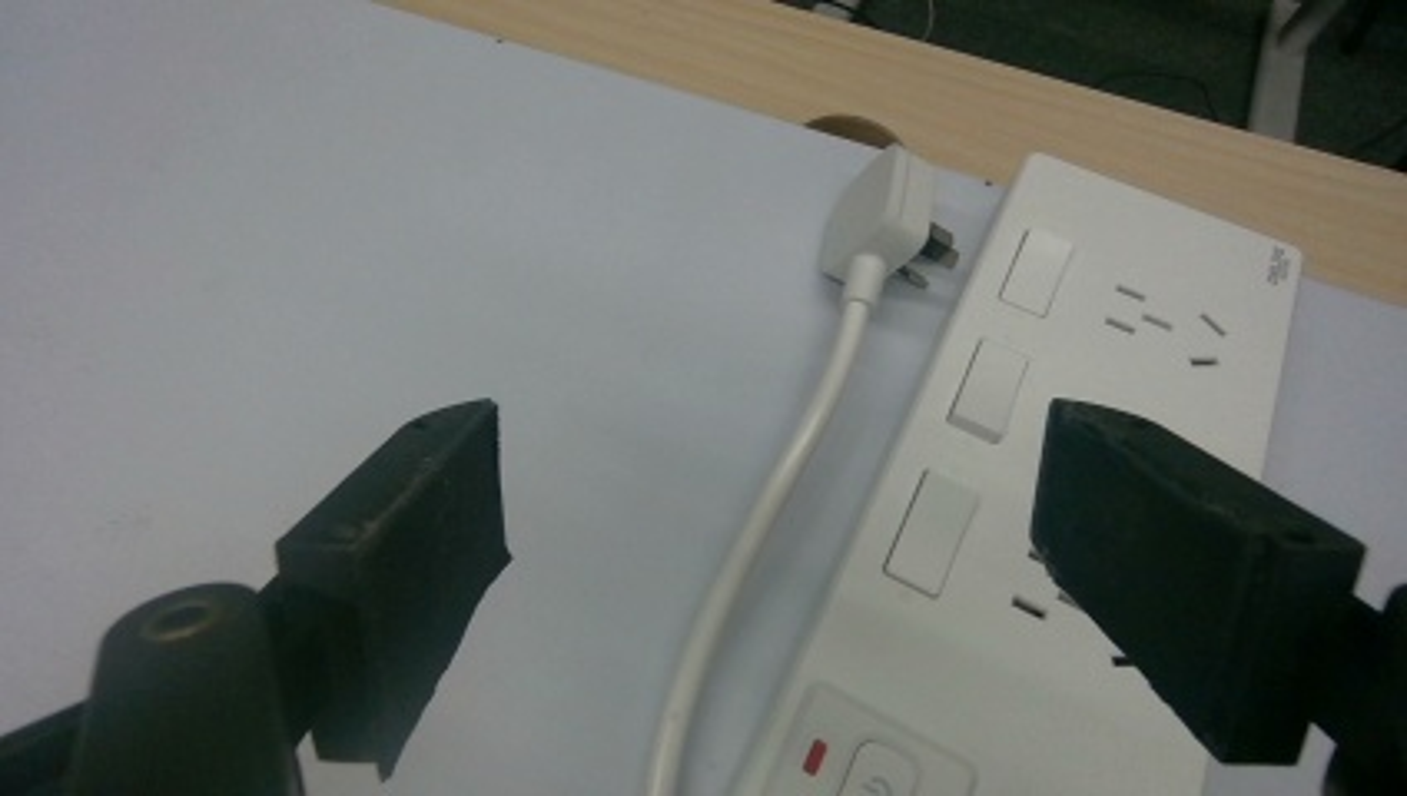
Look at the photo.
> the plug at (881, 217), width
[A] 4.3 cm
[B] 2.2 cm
[A] 4.3 cm
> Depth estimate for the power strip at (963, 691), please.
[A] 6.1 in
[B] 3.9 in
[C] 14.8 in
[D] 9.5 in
[A] 6.1 in
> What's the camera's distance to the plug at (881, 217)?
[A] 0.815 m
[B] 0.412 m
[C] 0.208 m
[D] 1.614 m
[C] 0.208 m
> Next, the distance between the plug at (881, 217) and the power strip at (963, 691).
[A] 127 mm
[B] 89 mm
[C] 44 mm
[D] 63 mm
[A] 127 mm
